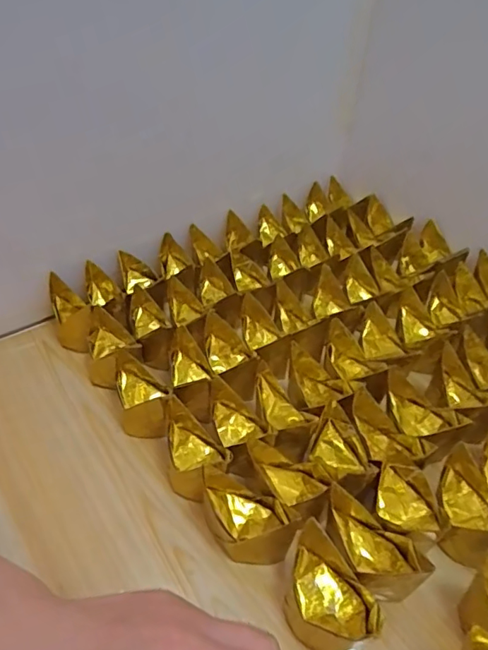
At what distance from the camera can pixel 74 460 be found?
12.65 inches

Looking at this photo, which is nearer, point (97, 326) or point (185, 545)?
point (185, 545)

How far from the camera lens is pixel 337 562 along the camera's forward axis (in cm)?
25.4

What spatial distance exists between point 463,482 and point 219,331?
18.6 cm

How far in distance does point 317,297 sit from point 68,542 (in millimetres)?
264

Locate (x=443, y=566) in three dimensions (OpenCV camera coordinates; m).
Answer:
(0.108, 0.131, 0.277)

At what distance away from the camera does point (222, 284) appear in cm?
43.8

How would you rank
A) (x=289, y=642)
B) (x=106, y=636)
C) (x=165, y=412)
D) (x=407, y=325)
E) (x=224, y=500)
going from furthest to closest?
1. (x=407, y=325)
2. (x=165, y=412)
3. (x=224, y=500)
4. (x=289, y=642)
5. (x=106, y=636)

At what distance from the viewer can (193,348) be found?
0.37 metres

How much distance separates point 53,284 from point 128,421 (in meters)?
0.15

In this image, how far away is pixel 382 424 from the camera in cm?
33.0

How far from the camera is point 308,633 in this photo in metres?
0.24

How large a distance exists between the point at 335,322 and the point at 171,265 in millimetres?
176

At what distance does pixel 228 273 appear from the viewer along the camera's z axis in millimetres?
462

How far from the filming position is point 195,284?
0.44 m

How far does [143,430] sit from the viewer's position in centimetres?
32.9

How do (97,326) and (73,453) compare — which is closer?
(73,453)

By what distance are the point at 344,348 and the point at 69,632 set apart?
0.840 ft

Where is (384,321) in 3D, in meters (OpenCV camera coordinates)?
(0.105, -0.002, 0.399)

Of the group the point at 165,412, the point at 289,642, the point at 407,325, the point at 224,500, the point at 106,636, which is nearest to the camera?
the point at 106,636

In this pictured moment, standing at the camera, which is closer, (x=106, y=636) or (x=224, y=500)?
(x=106, y=636)

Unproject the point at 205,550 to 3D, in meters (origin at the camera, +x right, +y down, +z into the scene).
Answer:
(-0.022, 0.126, 0.278)

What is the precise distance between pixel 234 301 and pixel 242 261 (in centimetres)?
6.0
